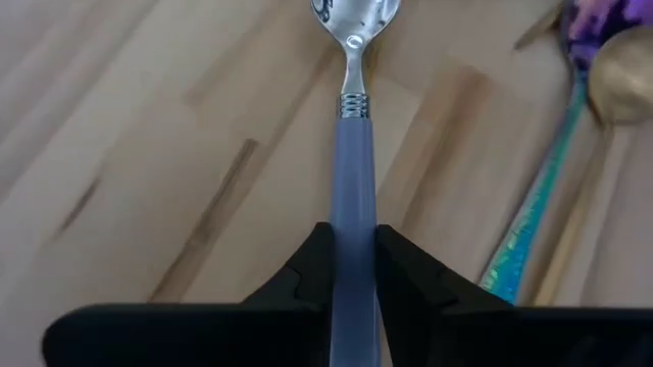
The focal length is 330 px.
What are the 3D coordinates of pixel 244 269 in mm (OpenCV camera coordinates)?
(-30, 29, 115)

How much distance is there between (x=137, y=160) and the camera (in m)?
0.117

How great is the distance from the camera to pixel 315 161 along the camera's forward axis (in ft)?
0.415

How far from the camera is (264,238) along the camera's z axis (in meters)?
0.118

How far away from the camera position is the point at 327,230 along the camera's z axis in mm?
99

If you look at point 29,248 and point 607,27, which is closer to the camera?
point 29,248

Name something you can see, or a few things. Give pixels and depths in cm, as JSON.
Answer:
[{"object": "lilac-handled spoon", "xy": [354, 143], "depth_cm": 11.8}]

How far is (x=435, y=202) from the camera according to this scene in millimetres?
131

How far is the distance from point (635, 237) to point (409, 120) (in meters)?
0.110

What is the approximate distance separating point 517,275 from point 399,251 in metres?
0.074

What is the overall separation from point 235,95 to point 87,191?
2.41 inches

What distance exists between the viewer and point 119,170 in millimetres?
115

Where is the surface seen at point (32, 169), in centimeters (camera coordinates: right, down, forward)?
(-10.1, -0.6, 11.1)

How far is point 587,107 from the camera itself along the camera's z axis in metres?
0.150

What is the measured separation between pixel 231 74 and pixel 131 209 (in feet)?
0.202

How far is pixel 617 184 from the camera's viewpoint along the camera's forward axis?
14.5 centimetres

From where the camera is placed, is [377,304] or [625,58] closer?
[377,304]
